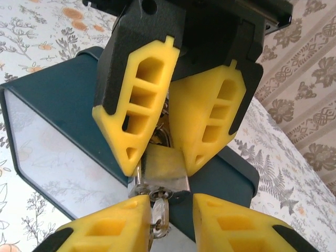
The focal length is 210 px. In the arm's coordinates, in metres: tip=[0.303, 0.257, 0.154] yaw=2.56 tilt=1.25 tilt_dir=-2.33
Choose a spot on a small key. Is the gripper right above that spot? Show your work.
Small key: at (160, 214)
Going straight down, the gripper lands at: (168, 206)
Error right in the picture ≈ -0.004 m
Error up in the picture ≈ -0.004 m
Picture right, in the arm's axes = (cos(yaw), sin(yaw)) = (cos(2.56), sin(2.56)) = (-0.836, 0.549)
Picture up, in the arm's axes = (-sin(yaw), cos(yaw)) = (-0.549, -0.836)
Move = error right × picture right + error up × picture up = -0.004 × (-0.836, 0.549) + (-0.004) × (-0.549, -0.836) = (0.006, 0.001) m
Target = tip + move = (0.303, 0.257) + (0.006, 0.001) = (0.309, 0.258) m
Length of the move = √(0.006² + 0.001²) = 0.006 m
Lined up (within 0.02 m)? 0.006 < 0.02, so yes
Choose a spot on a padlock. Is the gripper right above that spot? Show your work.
Padlock: at (167, 165)
Going straight down, the gripper lands at: (168, 206)
Error right in the picture ≈ -0.003 m
Error up in the picture ≈ 0.019 m
Picture right, in the arm's axes = (cos(yaw), sin(yaw)) = (cos(2.56), sin(2.56)) = (-0.836, 0.549)
Picture up, in the arm's axes = (-sin(yaw), cos(yaw)) = (-0.549, -0.836)
Move = error right × picture right + error up × picture up = -0.003 × (-0.836, 0.549) + 0.019 × (-0.549, -0.836) = (-0.008, -0.018) m
Target = tip + move = (0.303, 0.257) + (-0.008, -0.018) = (0.295, 0.239) m
Length of the move = √((-0.008)² + (-0.018)²) = 0.01970 m
Lined up (within 0.02 m)? 0.01970 < 0.02, so yes
